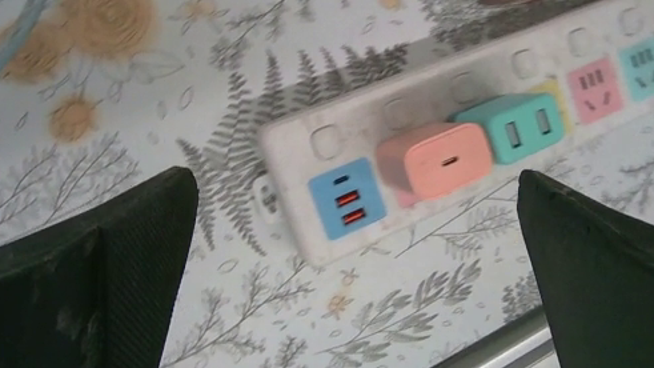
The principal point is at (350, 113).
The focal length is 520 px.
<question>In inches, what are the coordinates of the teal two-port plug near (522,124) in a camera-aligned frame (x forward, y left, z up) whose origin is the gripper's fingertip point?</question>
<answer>(3.9, -3.2, 0.5)</answer>
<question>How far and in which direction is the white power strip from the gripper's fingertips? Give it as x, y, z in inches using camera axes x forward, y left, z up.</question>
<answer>(6.9, -6.8, 2.2)</answer>
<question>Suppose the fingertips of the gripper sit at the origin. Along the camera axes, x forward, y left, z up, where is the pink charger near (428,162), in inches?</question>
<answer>(3.5, -1.3, -0.1)</answer>
